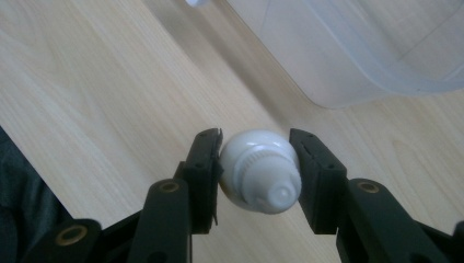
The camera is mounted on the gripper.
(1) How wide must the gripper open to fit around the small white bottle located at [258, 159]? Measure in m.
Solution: About 0.026 meters, judging by the image.
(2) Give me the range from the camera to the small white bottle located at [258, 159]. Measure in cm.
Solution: Maybe 7.7 centimeters.
